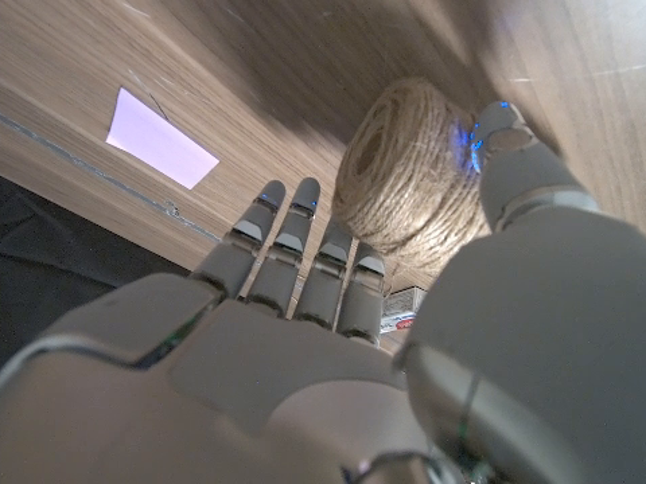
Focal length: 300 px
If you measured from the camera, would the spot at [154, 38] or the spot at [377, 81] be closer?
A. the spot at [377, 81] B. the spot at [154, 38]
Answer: A
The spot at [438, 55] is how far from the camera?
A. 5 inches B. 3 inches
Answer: A
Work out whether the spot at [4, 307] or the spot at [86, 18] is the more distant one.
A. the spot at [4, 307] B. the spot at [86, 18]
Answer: A
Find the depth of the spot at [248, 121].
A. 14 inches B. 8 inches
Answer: B
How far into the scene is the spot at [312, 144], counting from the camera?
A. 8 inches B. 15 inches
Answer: A
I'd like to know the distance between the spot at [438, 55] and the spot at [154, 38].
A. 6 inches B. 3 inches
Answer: A
